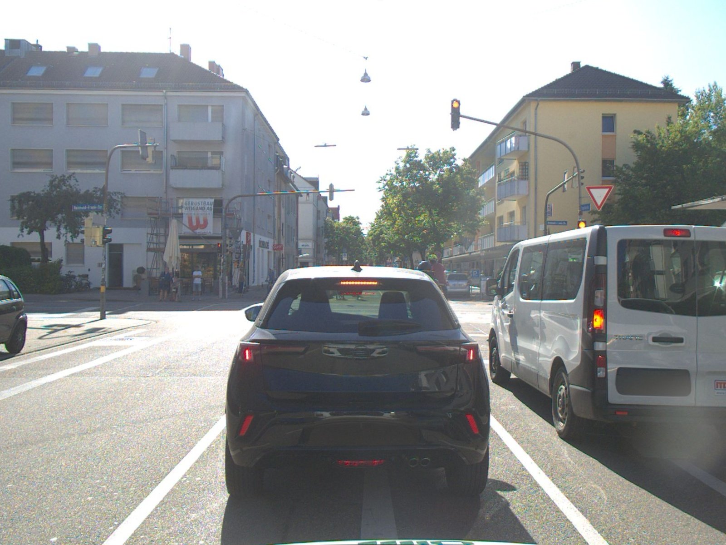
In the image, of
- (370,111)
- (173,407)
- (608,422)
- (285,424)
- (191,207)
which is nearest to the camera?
(285,424)

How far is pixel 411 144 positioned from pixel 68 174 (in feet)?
81.3

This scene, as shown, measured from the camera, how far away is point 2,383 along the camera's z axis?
33.5 ft

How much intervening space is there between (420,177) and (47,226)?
2720cm

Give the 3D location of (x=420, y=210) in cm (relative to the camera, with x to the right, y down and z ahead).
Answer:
(458, -468, 5841)

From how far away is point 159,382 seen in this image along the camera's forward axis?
401 inches

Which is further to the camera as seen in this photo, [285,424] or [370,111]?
[370,111]

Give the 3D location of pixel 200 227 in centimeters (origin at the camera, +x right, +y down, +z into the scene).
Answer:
(-980, -258, 4447)

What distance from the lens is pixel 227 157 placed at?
46.9 meters

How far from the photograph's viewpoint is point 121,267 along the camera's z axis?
50.5 m

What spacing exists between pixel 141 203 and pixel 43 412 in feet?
134

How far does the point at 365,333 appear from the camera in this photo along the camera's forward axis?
182 inches

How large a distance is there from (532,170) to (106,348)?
120 ft

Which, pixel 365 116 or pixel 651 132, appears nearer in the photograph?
pixel 365 116

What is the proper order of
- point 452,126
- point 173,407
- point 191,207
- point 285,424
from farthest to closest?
point 191,207 > point 452,126 > point 173,407 > point 285,424

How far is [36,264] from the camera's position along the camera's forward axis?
4711 cm

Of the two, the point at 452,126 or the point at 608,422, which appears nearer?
the point at 608,422

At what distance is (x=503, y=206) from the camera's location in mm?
56095

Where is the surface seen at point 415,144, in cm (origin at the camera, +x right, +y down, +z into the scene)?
(409, -948, 5686)

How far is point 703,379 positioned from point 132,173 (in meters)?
45.1

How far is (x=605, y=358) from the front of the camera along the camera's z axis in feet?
20.3

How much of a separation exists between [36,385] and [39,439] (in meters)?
3.29

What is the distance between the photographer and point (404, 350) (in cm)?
452
